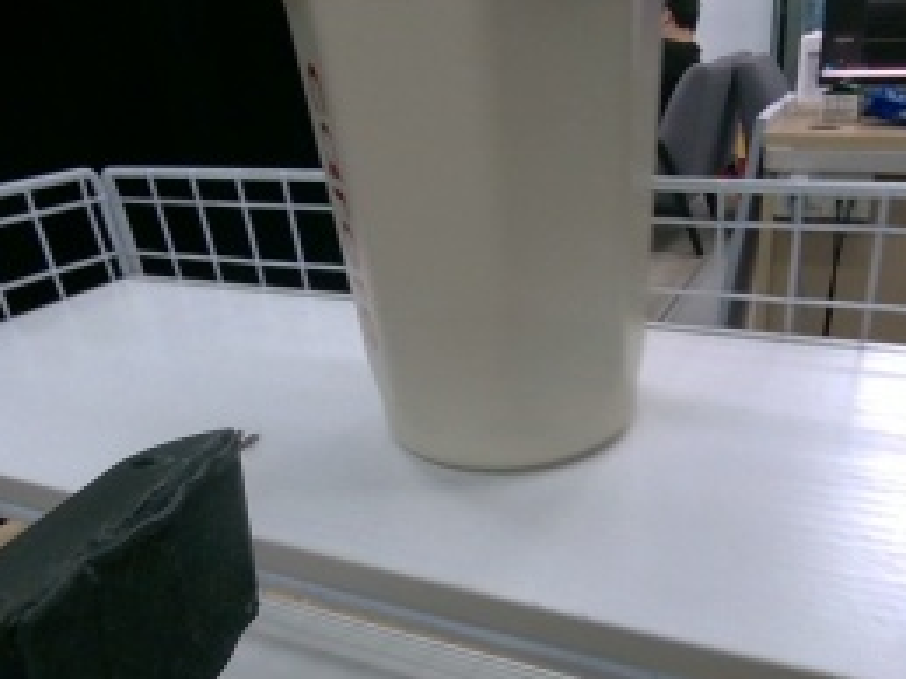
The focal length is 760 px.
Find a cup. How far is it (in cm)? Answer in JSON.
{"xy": [491, 215], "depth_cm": 15.5}
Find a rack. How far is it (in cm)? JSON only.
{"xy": [837, 376], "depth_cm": 22.5}
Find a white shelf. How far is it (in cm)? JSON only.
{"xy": [834, 512], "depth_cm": 16.5}
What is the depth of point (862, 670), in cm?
12.5
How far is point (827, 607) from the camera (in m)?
0.139
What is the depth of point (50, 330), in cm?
30.4
